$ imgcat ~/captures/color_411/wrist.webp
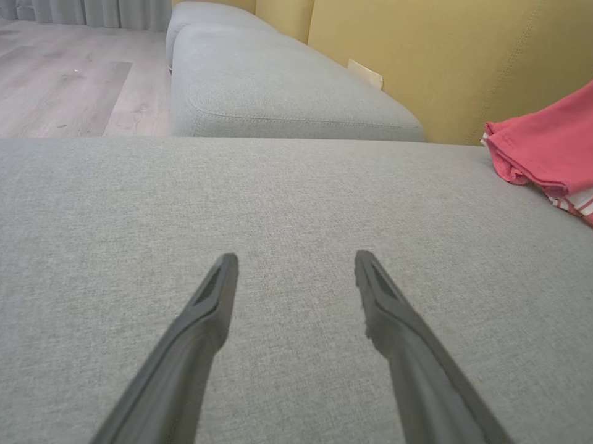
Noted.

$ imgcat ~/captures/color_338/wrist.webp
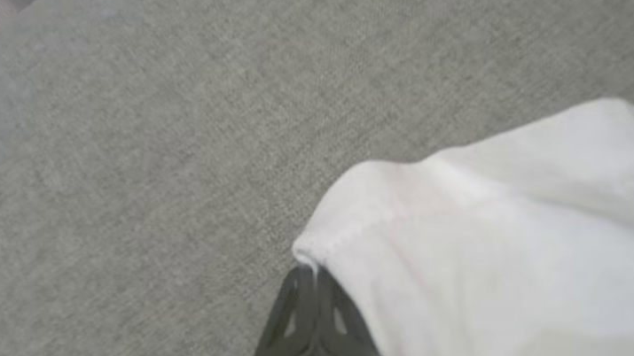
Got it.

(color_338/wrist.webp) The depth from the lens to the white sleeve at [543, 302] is 8.9 centimetres.
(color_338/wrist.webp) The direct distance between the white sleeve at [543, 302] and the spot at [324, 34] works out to 8.4 centimetres.
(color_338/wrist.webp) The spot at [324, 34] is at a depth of 11.9 centimetres.
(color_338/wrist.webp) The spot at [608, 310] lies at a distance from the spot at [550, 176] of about 3.2 centimetres.
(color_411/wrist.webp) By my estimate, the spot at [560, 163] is 35.2 centimetres from the camera.
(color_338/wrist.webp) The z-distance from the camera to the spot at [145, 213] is 10.3 centimetres.
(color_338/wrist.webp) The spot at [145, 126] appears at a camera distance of 11.3 centimetres.
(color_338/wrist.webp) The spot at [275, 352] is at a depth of 7.3 centimetres.
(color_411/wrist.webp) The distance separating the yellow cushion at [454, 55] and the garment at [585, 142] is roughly 43.7 centimetres.
